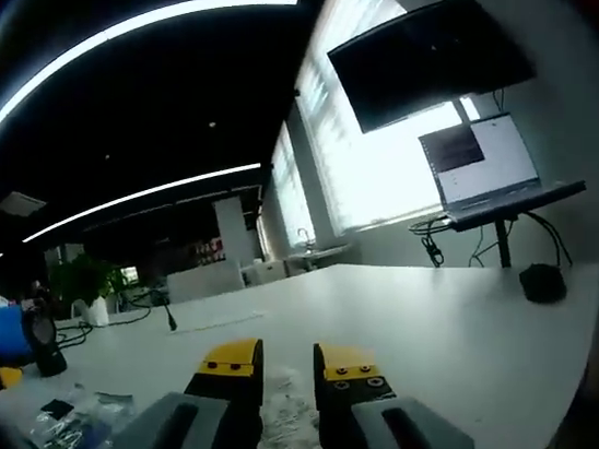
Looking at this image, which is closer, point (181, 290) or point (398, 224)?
point (181, 290)

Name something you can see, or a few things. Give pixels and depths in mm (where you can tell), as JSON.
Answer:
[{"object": "dark mouse", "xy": [541, 282]}, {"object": "wall monitor", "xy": [426, 60], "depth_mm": 524}, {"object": "laptop", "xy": [481, 164], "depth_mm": 486}, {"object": "blue box", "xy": [2, 333]}, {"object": "stand", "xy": [40, 341]}, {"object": "thin clear packet", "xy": [286, 415]}]

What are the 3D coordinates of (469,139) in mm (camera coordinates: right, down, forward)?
(487, -249, 500)

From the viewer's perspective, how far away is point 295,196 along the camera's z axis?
12.235ft

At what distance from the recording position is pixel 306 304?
0.53 meters

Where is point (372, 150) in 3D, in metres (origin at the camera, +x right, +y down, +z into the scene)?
(0.547, -0.562, 1.626)

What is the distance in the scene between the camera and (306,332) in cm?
35.2

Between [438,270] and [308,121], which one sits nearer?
[438,270]

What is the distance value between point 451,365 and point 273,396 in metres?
0.18

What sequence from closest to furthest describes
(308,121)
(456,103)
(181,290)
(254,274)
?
(456,103) → (181,290) → (308,121) → (254,274)

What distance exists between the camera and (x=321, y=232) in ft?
8.93

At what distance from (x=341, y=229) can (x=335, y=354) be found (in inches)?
88.27

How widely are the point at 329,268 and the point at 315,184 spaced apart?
171.8 centimetres

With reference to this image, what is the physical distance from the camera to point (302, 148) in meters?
2.82

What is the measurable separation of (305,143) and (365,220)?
1.31 metres

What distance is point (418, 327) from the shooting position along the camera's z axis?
0.26 m

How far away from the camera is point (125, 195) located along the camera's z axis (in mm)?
3404

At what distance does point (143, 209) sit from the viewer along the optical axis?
13.606 feet
